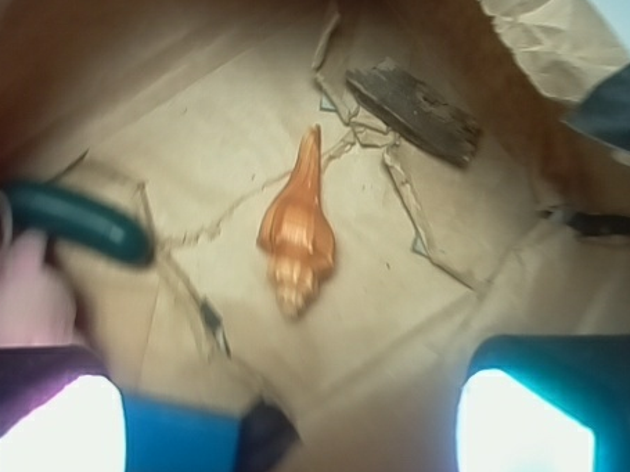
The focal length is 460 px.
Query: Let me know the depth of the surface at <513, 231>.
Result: 20.8 cm
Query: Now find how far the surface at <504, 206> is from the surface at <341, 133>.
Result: 8.1 cm
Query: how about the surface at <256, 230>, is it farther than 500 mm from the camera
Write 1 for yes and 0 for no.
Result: 0
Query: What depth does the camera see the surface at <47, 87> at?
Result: 19.1 cm
